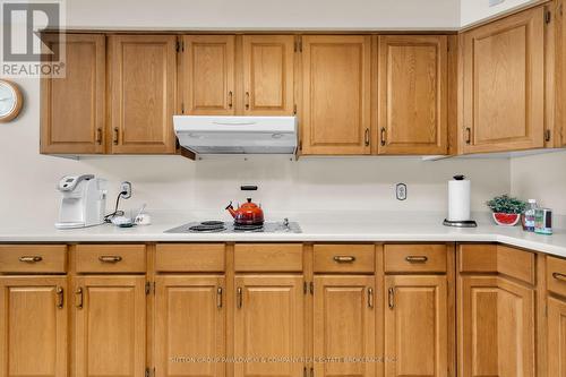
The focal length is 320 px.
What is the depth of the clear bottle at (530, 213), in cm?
186.5
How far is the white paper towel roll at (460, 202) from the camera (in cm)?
203.3
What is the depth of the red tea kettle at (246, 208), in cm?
201.0
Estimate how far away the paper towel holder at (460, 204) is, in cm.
202.1
